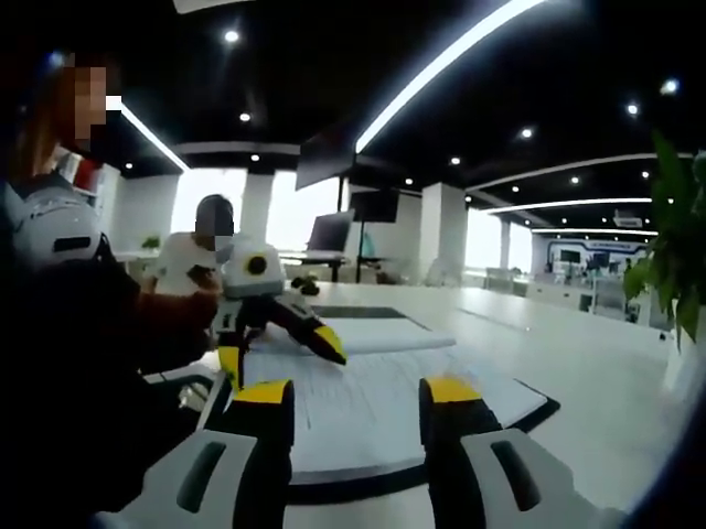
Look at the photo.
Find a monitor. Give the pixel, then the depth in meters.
(331, 231), 1.2 m
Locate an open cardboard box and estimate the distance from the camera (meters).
I can't answer that: there isn't an open cardboard box in the photo.
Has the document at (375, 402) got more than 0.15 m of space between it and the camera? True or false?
true
